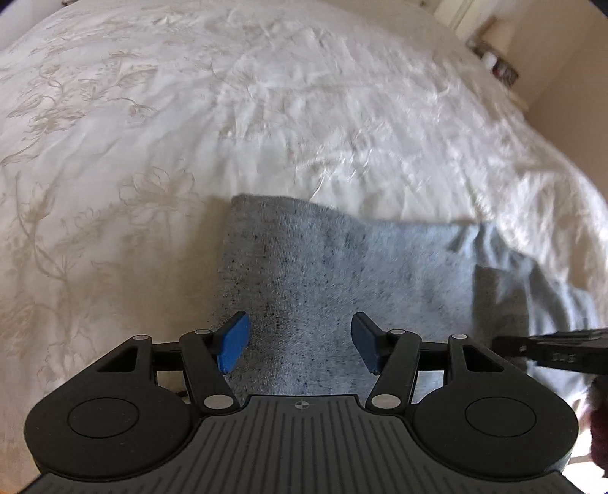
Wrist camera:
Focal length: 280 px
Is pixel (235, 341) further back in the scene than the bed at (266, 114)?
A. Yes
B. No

B

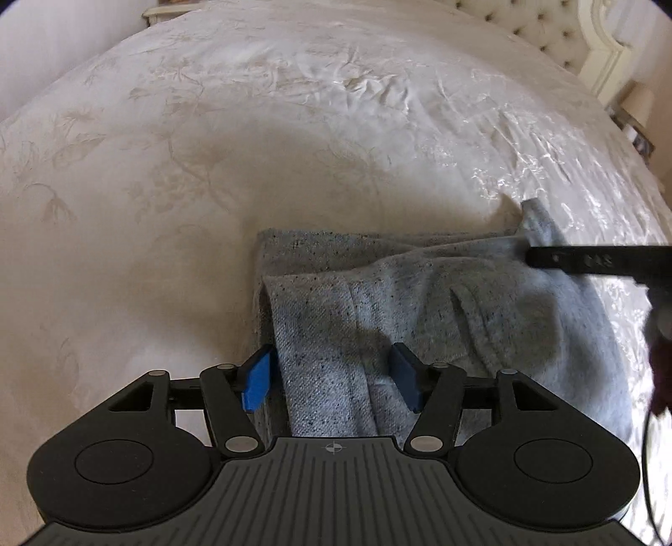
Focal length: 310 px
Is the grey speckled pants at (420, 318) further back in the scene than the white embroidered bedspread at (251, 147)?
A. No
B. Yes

A

